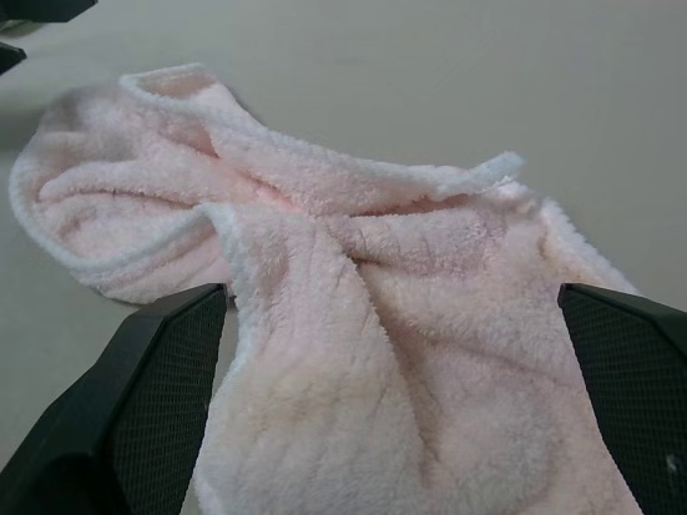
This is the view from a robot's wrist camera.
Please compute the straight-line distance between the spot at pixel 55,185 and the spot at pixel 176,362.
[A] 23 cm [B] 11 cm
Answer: [A] 23 cm
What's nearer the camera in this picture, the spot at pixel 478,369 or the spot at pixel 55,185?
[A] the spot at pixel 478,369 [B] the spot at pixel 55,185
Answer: [A] the spot at pixel 478,369
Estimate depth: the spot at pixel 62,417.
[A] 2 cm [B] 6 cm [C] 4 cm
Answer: [B] 6 cm
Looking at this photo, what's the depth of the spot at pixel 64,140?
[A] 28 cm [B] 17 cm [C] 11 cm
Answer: [A] 28 cm
